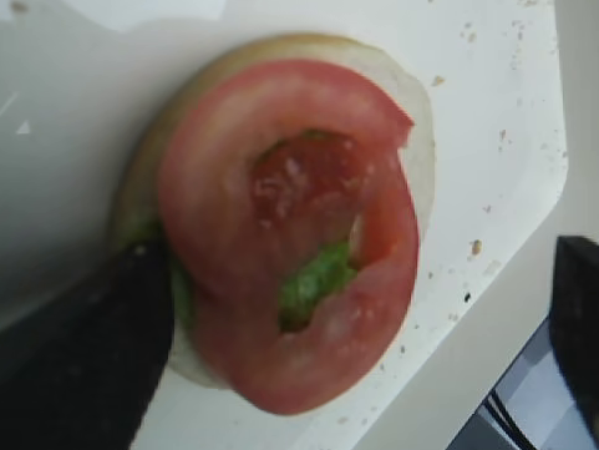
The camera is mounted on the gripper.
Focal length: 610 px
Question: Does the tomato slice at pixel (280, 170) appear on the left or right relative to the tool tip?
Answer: Left for the tomato slice at pixel (280, 170).

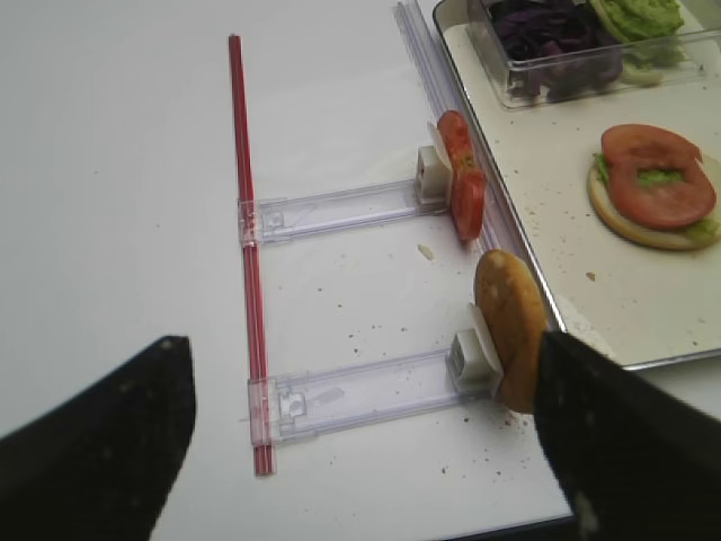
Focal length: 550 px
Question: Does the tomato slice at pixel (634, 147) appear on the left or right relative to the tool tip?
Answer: Right for the tomato slice at pixel (634, 147).

